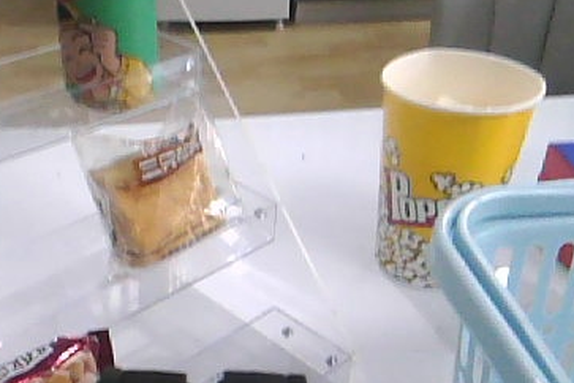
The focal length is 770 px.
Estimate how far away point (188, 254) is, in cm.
51.8
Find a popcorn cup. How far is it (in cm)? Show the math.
Position in the image: (451, 147)
Endpoints: (382, 165), (511, 169)
Size in the image = √((511 − 382)² + (169 − 165)²) = 129 px
Actual size ≈ 9.6 cm
Depth = focal length × actual size / size in the image = 770 × 9.6 / 129 = 57.3 cm
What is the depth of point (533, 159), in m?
0.84
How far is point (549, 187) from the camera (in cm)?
44.0
